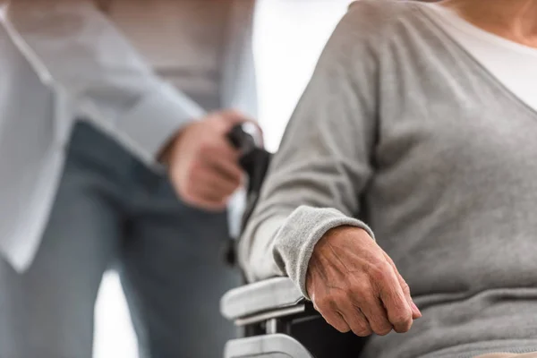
Can you estimate how far the sweater cuff near (307, 239) is from the wheelchair armrest near (262, 301)? Answer in a sentence.
=> The estimated distance from the sweater cuff near (307, 239) to the wheelchair armrest near (262, 301) is 0.18 m.
From this vantage point, how far off is the sweater cuff near (307, 239)? Answer in a sentence.
=> The camera is separated from the sweater cuff near (307, 239) by 1.12 m.
What is the Euclidean distance between the spot at pixel (446, 201) and the spot at pixel (500, 32)? Answer in a sentence.
=> The 3D distance between the spot at pixel (446, 201) and the spot at pixel (500, 32) comes to 0.24 m.
How far do you reckon the spot at pixel (525, 139) is from the spot at pixel (204, 127)? Answer in a sentence.
=> As the crow flies, the spot at pixel (525, 139) to the spot at pixel (204, 127) is 0.68 m.
Estimate the distance between the camera and the wheelchair armrest. Answer in a sentence.
=> Along the camera's viewing axis, the wheelchair armrest is 1.28 m out.
What's the depth to the spot at pixel (204, 127)? Answer in a sentence.
=> In this image, the depth of the spot at pixel (204, 127) is roughly 1.85 m.
Please tell me the depth of the spot at pixel (500, 32) as seen from the camera. Answer in a sentence.
=> Looking through the camera, the spot at pixel (500, 32) is about 1.39 m away.
How far from the camera would you say the spot at pixel (525, 139) is? Use a full sentence.
=> The distance from the camera to the spot at pixel (525, 139) comes out to 1.31 m.
